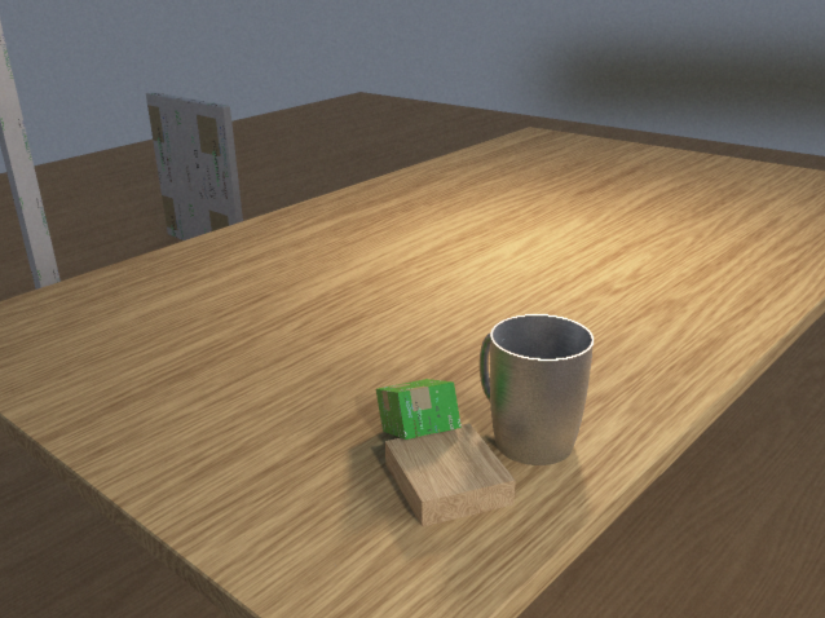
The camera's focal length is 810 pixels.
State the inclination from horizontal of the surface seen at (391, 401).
90 deg
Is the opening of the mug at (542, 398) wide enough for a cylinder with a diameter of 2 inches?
Yes
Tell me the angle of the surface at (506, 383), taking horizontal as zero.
89 deg
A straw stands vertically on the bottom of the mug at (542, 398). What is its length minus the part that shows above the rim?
5 inches
